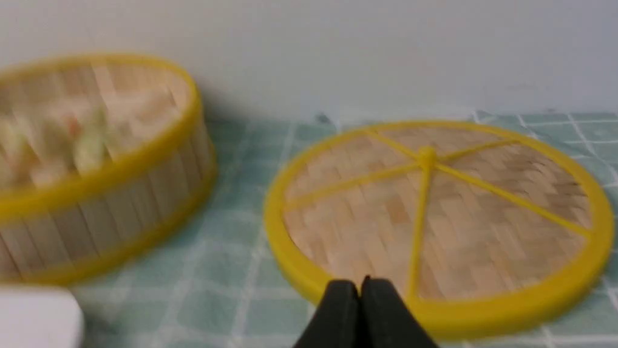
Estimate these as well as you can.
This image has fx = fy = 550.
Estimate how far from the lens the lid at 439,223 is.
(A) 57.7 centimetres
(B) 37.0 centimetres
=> B
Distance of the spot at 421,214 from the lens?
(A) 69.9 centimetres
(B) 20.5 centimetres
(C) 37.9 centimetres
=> C
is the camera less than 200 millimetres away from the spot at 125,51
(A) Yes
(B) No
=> B
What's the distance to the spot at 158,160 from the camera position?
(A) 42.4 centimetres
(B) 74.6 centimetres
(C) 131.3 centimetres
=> A
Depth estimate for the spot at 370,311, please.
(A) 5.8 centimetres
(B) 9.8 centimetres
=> B
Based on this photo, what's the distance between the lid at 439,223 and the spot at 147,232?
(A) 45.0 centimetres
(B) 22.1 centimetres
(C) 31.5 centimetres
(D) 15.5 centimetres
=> B
